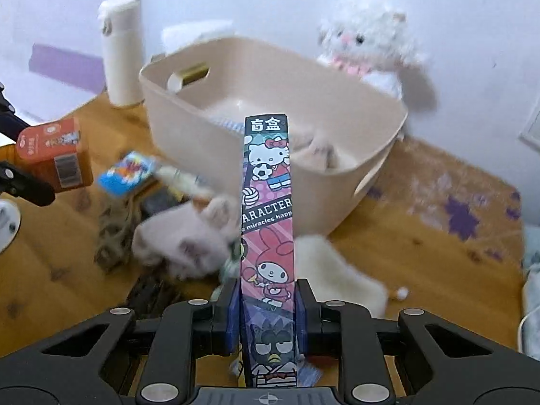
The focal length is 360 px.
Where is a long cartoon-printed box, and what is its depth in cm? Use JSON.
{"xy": [268, 339], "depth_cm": 10.9}
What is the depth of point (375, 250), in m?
0.408
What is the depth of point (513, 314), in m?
0.352
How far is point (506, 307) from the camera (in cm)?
35.8
